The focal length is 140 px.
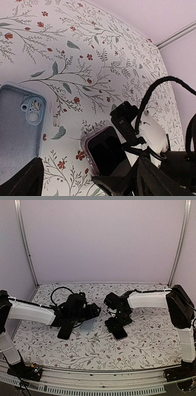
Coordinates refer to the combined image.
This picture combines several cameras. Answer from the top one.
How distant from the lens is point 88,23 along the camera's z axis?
335 mm

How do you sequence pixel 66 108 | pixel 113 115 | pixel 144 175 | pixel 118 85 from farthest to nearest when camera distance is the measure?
1. pixel 118 85
2. pixel 66 108
3. pixel 113 115
4. pixel 144 175

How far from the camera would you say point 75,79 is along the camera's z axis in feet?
0.818

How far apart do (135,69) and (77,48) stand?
8.12 inches

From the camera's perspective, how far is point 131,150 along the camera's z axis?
0.180m

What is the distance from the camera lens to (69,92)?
0.764 feet

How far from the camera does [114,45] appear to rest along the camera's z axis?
376 millimetres

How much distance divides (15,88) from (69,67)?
110 millimetres

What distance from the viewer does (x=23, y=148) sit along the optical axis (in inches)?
6.05

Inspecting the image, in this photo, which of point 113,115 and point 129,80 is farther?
point 129,80

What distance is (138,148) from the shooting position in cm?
17.0

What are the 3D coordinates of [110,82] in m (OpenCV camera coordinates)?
(0.028, -0.034, 0.309)

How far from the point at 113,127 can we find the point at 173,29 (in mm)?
642

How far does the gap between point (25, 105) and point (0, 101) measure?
0.036 metres

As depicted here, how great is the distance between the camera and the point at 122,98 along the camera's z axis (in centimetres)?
32.1

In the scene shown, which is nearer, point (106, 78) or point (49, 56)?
point (49, 56)

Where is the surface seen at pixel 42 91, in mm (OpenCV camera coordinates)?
(-85, -10, 201)
